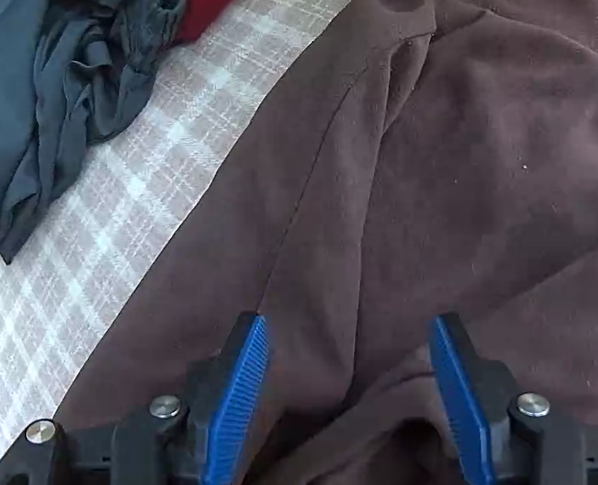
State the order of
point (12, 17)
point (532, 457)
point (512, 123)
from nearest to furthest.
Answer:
point (532, 457), point (512, 123), point (12, 17)

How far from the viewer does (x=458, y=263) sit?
0.147 metres

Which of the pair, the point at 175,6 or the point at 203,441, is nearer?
the point at 203,441

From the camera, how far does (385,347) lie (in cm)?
15.1

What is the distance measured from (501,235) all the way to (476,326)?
0.111 feet

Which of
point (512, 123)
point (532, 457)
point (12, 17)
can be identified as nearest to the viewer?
point (532, 457)

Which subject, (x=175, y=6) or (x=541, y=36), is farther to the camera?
(x=175, y=6)

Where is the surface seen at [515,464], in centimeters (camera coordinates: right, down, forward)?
(3.5, 3.9, 6.1)

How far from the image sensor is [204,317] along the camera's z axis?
0.168m

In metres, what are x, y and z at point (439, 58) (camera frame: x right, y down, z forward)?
(0.057, -0.075, 0.161)

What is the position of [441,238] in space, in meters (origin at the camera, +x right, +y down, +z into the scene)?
(0.051, -0.001, 0.151)

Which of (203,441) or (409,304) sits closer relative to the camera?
(203,441)

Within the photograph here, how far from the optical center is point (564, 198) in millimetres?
133

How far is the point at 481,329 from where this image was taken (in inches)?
5.26

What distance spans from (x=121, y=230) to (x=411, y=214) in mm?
157

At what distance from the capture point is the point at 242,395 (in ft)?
0.304

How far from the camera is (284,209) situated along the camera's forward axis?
0.530 ft

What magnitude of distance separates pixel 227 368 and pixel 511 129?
0.420ft

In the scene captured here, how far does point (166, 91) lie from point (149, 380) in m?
0.161

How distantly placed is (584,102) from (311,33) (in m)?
0.139

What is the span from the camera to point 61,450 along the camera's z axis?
6.7cm

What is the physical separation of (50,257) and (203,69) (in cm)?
15.2

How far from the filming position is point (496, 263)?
0.141m
